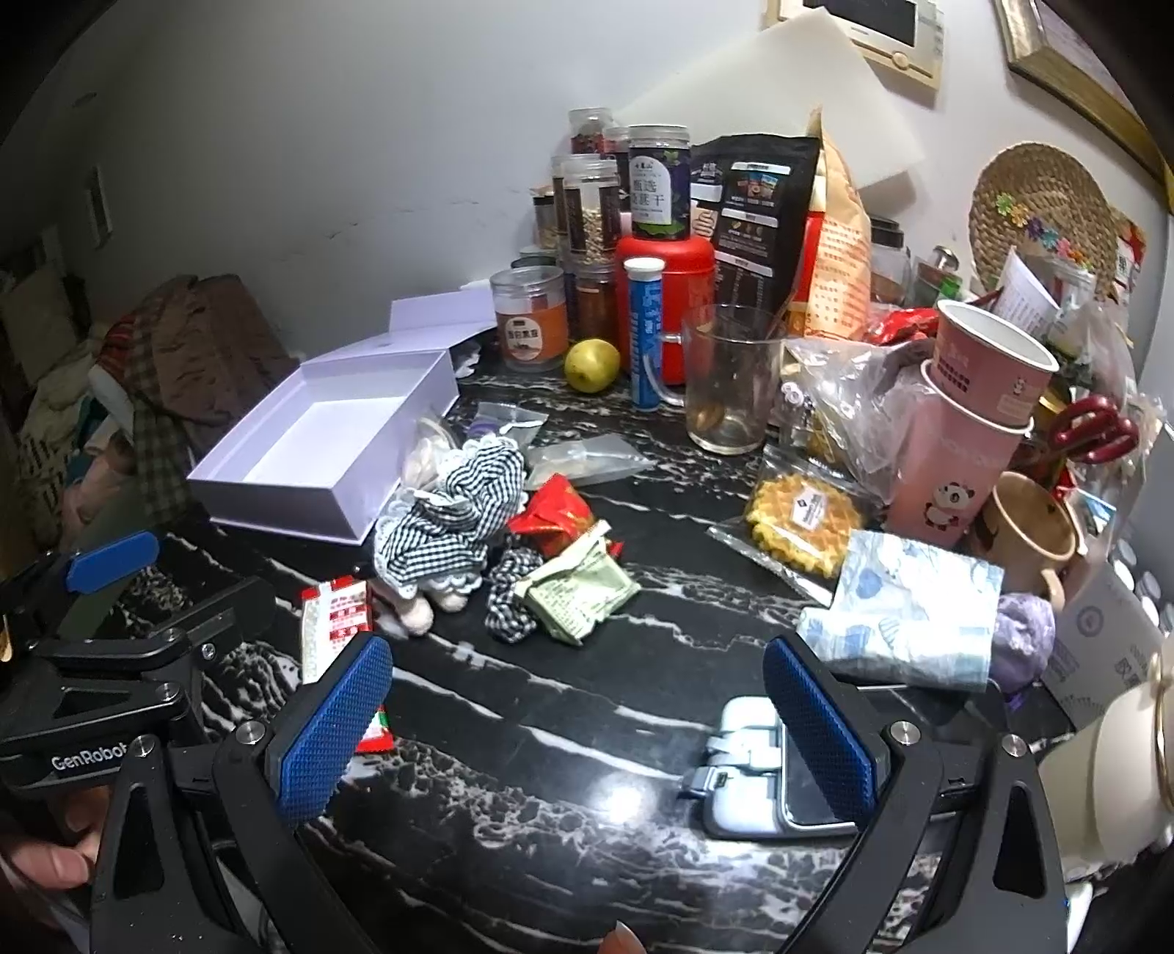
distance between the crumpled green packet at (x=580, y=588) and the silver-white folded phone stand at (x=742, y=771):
14 centimeters
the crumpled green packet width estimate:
6 centimeters
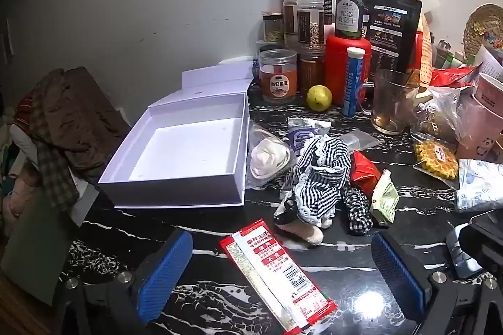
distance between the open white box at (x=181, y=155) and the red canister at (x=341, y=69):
35 centimeters
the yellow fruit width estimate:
5 centimeters
